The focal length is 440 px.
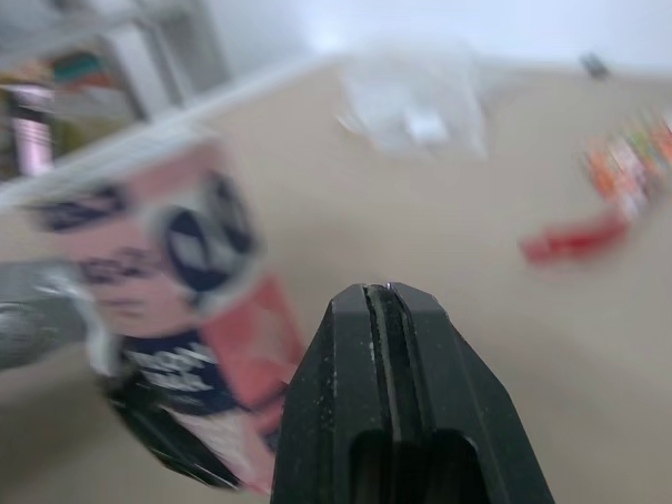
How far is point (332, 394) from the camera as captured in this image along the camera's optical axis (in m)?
0.061

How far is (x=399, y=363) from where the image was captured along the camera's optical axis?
66 mm

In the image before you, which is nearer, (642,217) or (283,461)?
(283,461)

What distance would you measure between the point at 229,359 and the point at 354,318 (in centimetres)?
10.2

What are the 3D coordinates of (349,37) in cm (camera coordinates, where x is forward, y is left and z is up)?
(82.6, -2.5, 40.6)

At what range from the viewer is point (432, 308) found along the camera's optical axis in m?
0.077

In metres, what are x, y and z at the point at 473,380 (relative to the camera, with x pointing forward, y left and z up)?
(0.066, -0.021, -0.020)

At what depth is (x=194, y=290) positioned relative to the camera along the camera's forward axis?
0.146m

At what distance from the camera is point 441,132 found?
482 millimetres

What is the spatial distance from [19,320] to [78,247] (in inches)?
6.53

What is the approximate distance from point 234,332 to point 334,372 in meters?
0.103

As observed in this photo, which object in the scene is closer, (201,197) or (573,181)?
(201,197)

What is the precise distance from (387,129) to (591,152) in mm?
215

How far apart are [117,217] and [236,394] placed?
0.081 metres

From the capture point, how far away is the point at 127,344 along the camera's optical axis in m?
0.157

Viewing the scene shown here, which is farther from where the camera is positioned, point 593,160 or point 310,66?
point 310,66

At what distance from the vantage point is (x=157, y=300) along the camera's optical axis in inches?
5.69

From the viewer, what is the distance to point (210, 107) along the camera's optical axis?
802 mm

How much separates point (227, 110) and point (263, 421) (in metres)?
0.683

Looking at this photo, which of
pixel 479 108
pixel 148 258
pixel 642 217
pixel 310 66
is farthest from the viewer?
pixel 310 66

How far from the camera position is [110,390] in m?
0.208

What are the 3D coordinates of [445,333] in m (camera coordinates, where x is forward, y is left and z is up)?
(0.071, -0.018, -0.013)

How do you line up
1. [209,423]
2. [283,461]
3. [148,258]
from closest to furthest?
[283,461], [148,258], [209,423]
